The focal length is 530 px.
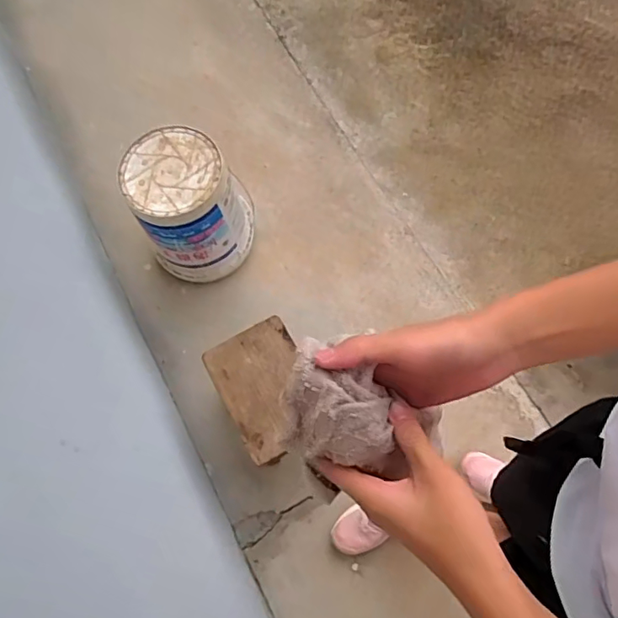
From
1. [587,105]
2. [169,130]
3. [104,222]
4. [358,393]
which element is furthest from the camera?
[587,105]

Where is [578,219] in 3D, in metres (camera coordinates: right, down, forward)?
(0.799, -0.266, 1.565)

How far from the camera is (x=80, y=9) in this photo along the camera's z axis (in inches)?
68.24

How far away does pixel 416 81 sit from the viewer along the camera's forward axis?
173.2 cm

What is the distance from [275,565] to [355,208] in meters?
0.99

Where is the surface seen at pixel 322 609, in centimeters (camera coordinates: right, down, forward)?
(3.3, 71.4, 125.4)

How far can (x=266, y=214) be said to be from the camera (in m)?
1.56

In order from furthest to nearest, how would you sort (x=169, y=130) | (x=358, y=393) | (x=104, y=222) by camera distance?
1. (x=104, y=222)
2. (x=169, y=130)
3. (x=358, y=393)

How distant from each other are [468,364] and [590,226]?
1430mm

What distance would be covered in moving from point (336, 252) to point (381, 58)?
72.0 centimetres

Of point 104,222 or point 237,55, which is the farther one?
point 237,55

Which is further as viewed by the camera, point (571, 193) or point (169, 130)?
point (571, 193)

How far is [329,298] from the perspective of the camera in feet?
4.86

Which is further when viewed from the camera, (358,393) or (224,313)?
(224,313)

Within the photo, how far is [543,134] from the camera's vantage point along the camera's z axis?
5.435 feet

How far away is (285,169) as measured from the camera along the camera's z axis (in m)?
1.61

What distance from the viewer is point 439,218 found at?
5.187 ft

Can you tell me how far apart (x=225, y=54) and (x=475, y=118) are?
2.763 feet

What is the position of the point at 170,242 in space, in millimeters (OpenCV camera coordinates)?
(-342, -165, 1302)

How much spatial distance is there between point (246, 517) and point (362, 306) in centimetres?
63.7

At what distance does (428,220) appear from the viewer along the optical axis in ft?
5.17

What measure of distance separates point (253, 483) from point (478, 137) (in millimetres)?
1244

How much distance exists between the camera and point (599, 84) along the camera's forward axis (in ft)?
5.55
